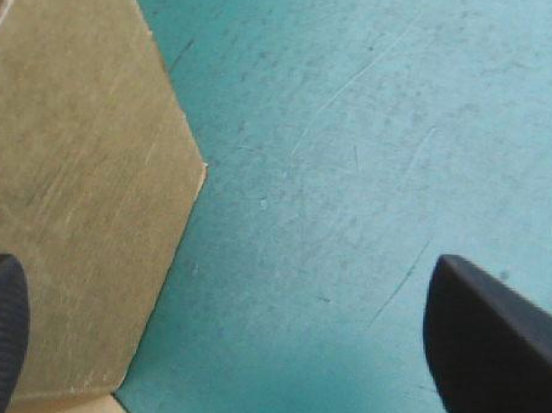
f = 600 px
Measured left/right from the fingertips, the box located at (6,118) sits 39 mm left.
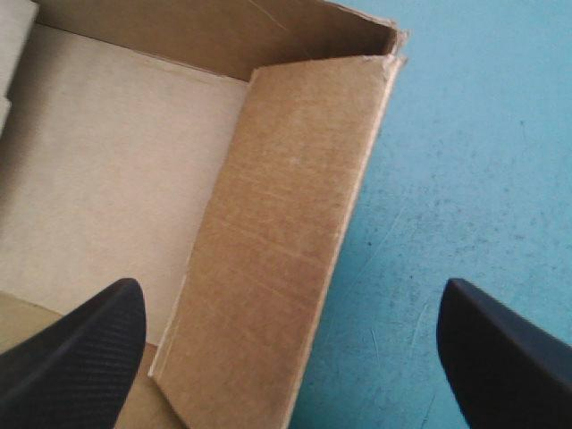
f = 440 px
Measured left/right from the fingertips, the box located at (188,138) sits 65 mm left.
